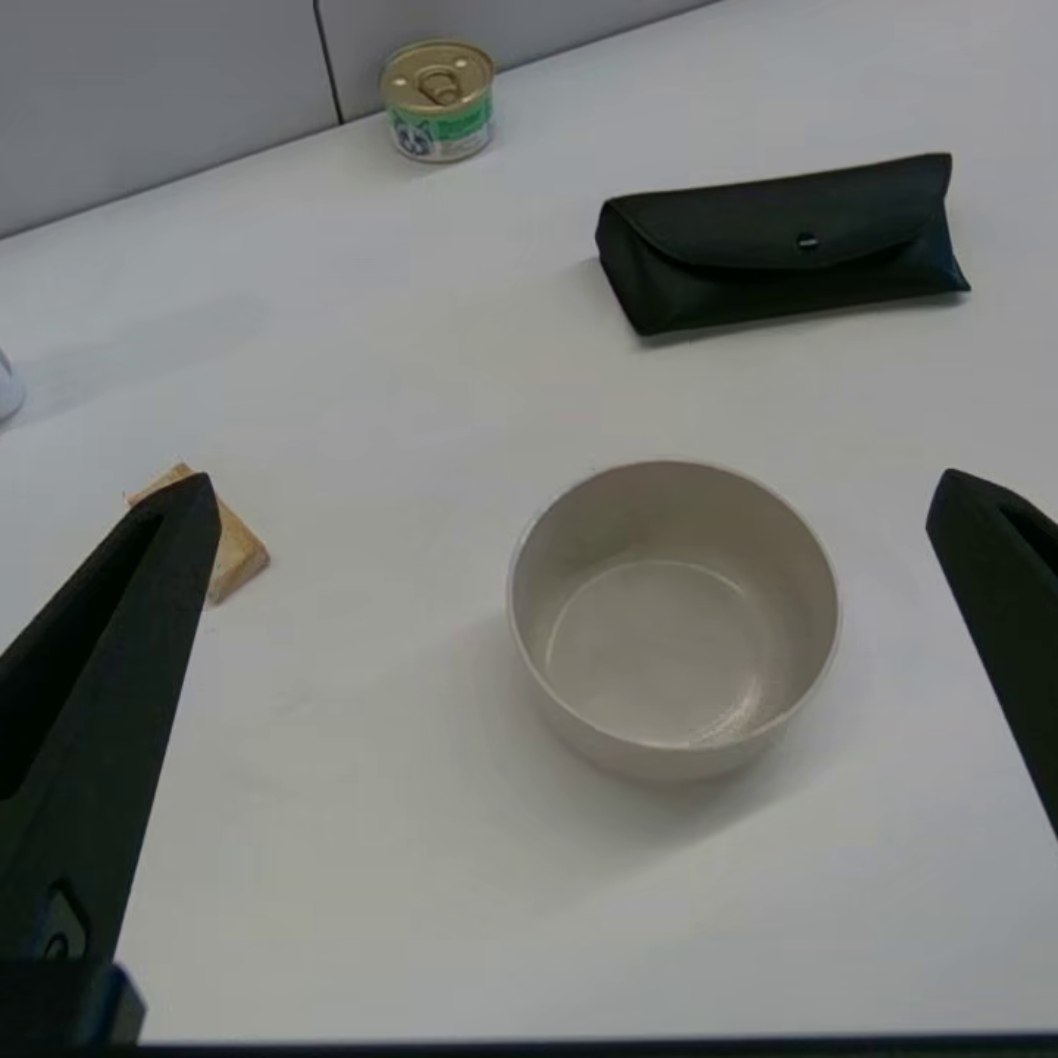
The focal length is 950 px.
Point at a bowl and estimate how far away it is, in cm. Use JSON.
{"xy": [673, 597], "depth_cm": 37.9}
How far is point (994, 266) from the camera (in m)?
0.472
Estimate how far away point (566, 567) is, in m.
0.374
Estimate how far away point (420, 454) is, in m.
0.431
